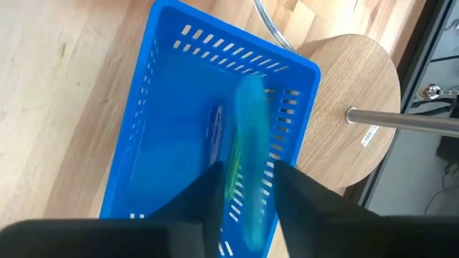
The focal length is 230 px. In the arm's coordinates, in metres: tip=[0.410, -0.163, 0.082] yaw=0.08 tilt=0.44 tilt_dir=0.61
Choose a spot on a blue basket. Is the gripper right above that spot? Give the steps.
Blue basket: pixel (179, 143)
Where the gripper would land: (198, 138)
Gap right in the image ≈ -0.015 m
Gap up in the image ≈ -0.004 m
Image right, in the arm's axes = (cos(yaw), sin(yaw)) = (cos(0.08), sin(0.08)) = (0.997, 0.080)
Image up, in the arm's axes = (-sin(yaw), cos(yaw)) = (-0.080, 0.997)
Move = gap right × image right + gap up × image up = -0.015 × (0.997, 0.080) + (-0.004) × (-0.080, 0.997) = (-0.015, -0.005) m
New position = tip + move = (0.410, -0.163) + (-0.015, -0.005) = (0.395, -0.168) m
Length of the move = √((-0.015)² + (-0.005)²) = 0.016 m
Lined up (within 0.02 m)? 0.016 < 0.02, so yes
